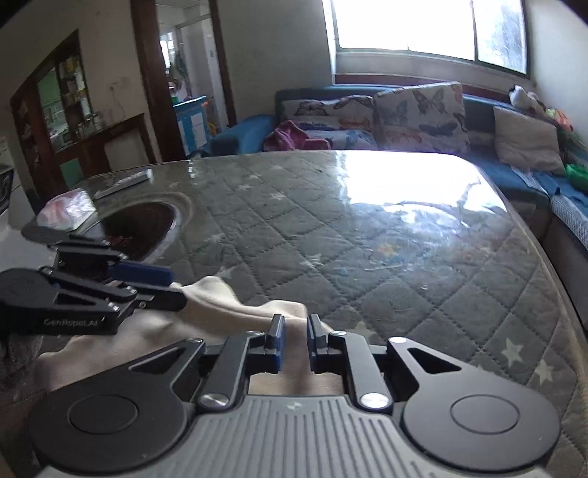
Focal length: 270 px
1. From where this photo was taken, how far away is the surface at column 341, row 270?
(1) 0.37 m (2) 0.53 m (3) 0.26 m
(3)
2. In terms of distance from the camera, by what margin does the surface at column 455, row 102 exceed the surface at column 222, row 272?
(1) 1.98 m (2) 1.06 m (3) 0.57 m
(2)
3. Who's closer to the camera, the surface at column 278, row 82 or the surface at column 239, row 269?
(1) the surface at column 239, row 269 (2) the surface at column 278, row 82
(1)
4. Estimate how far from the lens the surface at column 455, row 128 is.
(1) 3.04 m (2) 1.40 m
(2)
